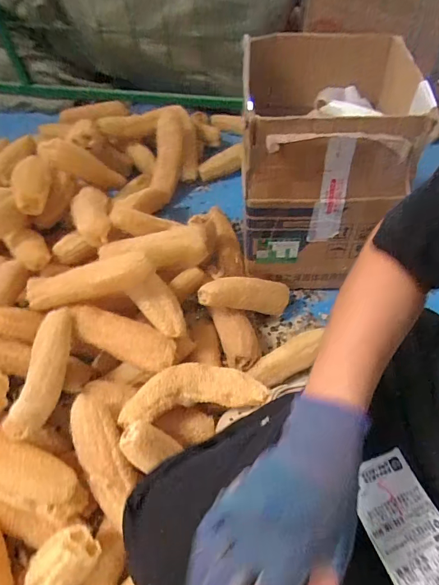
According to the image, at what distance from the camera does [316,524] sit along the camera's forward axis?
22.8 cm

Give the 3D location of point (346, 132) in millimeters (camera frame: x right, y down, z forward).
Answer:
(202, -251, 622)

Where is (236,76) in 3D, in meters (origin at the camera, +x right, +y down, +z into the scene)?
(0.063, -0.725, 1.374)

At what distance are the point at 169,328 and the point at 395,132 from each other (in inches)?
20.26

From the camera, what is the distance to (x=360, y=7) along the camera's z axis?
100.2 cm

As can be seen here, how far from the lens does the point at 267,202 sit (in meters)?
0.727

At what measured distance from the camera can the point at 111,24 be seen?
1267 mm

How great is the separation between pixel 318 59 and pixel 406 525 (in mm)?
863

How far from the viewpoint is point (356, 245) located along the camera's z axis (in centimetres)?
81.8

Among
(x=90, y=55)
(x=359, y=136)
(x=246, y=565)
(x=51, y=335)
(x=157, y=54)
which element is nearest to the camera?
(x=246, y=565)

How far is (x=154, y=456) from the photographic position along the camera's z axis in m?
0.604

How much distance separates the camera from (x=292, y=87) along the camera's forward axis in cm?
88.2

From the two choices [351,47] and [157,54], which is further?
[157,54]

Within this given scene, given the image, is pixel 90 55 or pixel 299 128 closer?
pixel 299 128

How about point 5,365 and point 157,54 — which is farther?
point 157,54

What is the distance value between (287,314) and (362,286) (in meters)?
0.582

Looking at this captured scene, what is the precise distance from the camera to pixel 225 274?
2.993 ft

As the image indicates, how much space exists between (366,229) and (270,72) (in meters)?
0.384

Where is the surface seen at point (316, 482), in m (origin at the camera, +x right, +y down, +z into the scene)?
(0.065, 0.127, 0.249)

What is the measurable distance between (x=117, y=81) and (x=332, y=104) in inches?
38.30

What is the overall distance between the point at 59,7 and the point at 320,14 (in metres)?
0.783

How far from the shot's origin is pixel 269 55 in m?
0.807

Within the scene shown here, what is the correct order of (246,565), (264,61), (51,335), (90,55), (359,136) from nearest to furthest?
(246,565)
(359,136)
(51,335)
(264,61)
(90,55)
